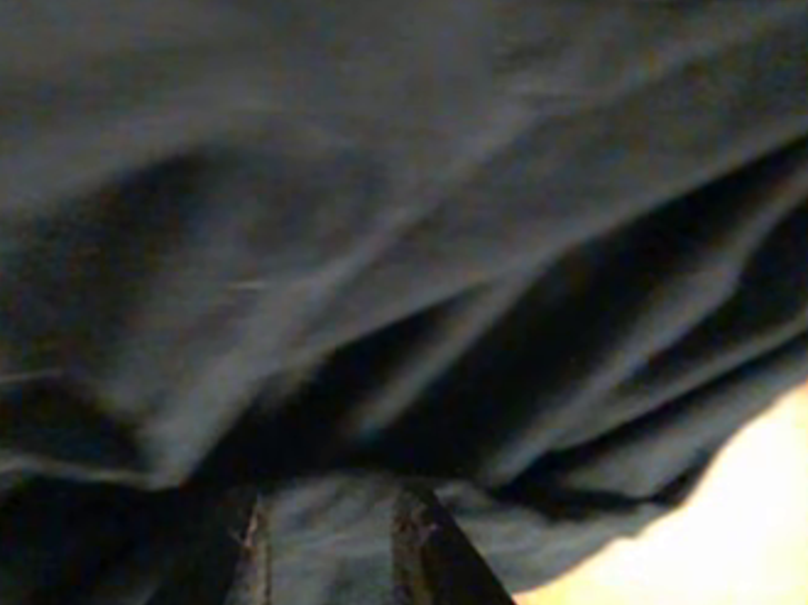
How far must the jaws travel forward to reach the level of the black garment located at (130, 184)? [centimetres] 5.2 centimetres
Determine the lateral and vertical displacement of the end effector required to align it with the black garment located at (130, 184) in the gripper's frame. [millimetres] 34 millimetres to the left, 23 millimetres up
